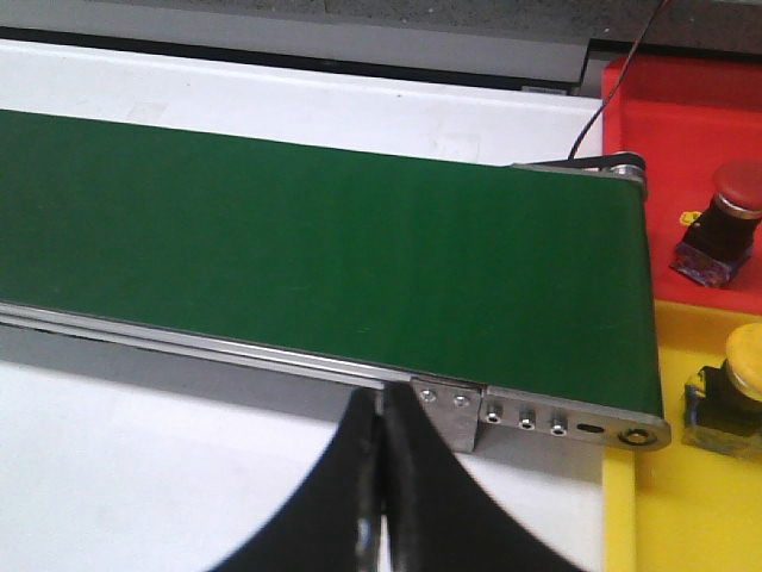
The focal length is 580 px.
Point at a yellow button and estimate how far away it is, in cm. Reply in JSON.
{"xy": [744, 342], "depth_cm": 26.4}
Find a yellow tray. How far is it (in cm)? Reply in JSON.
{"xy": [684, 505], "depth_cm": 29.4}
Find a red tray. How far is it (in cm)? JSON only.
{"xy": [684, 112], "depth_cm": 48.6}
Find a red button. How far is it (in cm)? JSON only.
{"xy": [739, 178], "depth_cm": 32.8}
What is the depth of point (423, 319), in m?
0.29
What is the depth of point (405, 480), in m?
0.08
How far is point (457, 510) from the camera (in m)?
0.07
